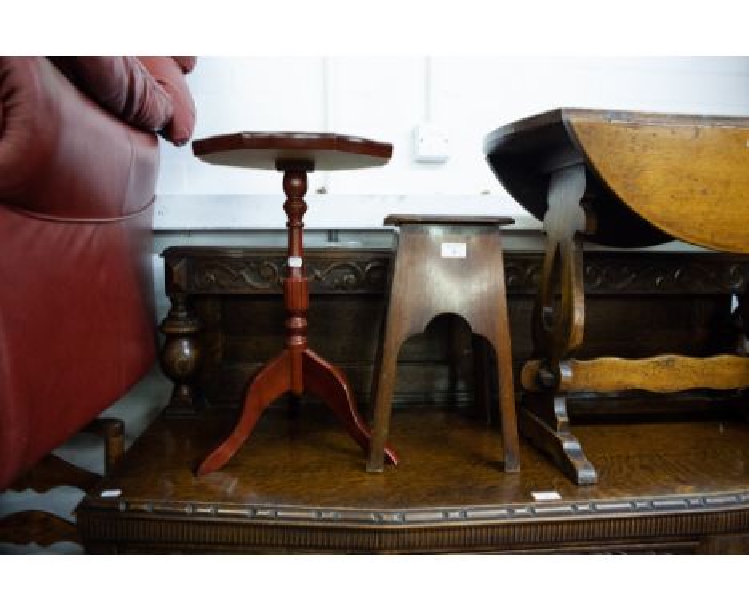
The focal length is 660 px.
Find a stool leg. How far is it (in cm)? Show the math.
Location: (506, 381)
Edge pixels: (500, 255), (512, 472)
Span in the image = sqrt((512 - 500)^2 + (472 - 255)^2) = 217 px
Physical span ≈ 33.6 cm
Distance from the camera = focal length * physical span / span in the image = 660 * 33.6 / 217 = 102.2 cm
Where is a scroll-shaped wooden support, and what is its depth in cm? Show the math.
Location: (559, 325)
Edge pixels: (559, 466), (565, 168)
Span in the image = sqrt((565 - 559)^2 + (466 - 168)^2) = 298 px
Physical span ≈ 48.1 cm
Distance from the camera = focal length * physical span / span in the image = 660 * 48.1 / 298 = 106.5 cm
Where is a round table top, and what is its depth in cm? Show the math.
Location: (292, 151)
Edge pixels: (192, 147), (391, 152)
Span in the image = sqrt((391 - 192)^2 + (152 - 147)^2) = 199 px
Physical span ≈ 28.2 cm
Distance from the camera = focal length * physical span / span in the image = 660 * 28.2 / 199 = 93.5 cm
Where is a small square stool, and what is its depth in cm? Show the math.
Location: (437, 290)
Edge pixels: (376, 472), (453, 216)
Span in the image = sqrt((453 - 376)^2 + (472 - 216)^2) = 267 px
Physical span ≈ 40.5 cm
Distance from the camera = focal length * physical span / span in the image = 660 * 40.5 / 267 = 100.1 cm
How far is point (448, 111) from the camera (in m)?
1.44
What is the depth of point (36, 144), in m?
0.77
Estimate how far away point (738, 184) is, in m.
0.96
